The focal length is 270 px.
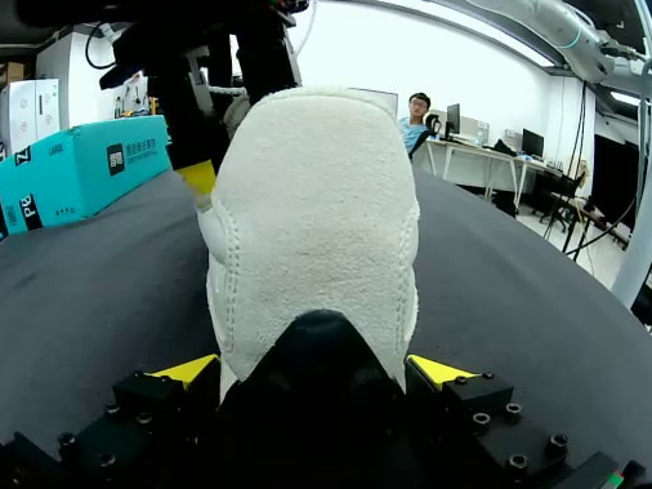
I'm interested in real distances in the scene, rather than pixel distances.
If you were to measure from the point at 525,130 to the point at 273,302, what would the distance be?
4.687 meters

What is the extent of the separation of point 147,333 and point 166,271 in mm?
75

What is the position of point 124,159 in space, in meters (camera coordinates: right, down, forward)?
(-0.396, -0.176, 0.412)

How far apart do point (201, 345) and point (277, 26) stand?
0.161 metres

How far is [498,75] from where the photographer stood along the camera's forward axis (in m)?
2.860

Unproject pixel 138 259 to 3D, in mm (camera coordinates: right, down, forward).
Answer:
(-175, 12, 211)

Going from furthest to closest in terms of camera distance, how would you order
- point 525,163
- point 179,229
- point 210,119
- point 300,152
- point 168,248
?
1. point 525,163
2. point 179,229
3. point 168,248
4. point 210,119
5. point 300,152

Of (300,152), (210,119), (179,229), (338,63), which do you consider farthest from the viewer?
(338,63)

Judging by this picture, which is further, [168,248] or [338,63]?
[338,63]

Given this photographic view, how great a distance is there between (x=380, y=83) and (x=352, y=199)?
3.419m

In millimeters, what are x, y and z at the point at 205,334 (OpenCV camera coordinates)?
(-70, 52, 141)

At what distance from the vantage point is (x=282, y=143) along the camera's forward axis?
0.064 metres

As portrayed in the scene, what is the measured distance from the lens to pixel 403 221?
2.71 inches

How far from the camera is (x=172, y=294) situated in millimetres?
171

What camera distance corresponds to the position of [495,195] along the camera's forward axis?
3.359m

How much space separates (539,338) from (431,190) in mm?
364

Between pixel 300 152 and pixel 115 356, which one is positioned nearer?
pixel 300 152

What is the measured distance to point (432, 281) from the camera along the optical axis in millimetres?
201

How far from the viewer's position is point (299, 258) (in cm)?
6.5

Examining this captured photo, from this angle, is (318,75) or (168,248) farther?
(318,75)

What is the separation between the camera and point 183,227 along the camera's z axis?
278 mm

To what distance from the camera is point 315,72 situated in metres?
2.666
